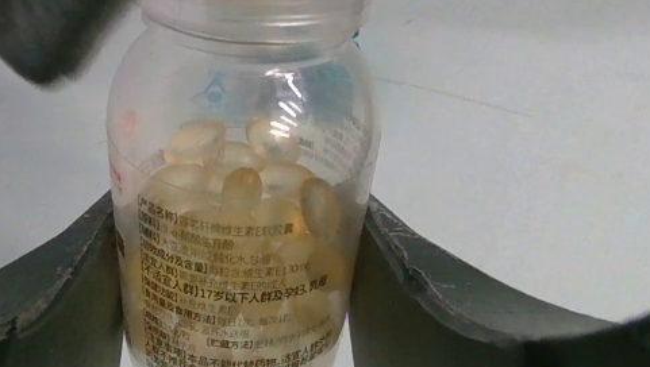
[request] What's the depth of the spot at pixel (412, 243) in this frame? No need to be exact. Reply in plain English.
[reply] The camera is 107 millimetres from the spot at pixel (412, 243).
[request] In this picture, how far from the camera is the spot at pixel (69, 362)? No need to be exact. Reply in plain English.
[reply] I'd estimate 82 millimetres.
[request] Is the spot at pixel (49, 135) located more distant from the camera compared to the spot at pixel (58, 244)? Return a boolean.
[reply] True
[request] What's the as-the-crow-flies distance from the spot at pixel (433, 162) to the spot at pixel (69, 362)? No need to be exact. Reply in plain English.
[reply] Close to 264 millimetres.
[request] How far is the spot at pixel (433, 162) from me, looking through this camera? No need to be exact. Reply in plain English.
[reply] Roughly 326 millimetres.
[request] How far is the spot at pixel (429, 254) from me, looking through this camera? No need to be exact. Reply in plain English.
[reply] It's about 103 millimetres away.
[request] how far away is the spot at pixel (200, 207) from the camera in this shot
No need to be exact. Reply in plain English.
[reply] The depth is 93 millimetres.
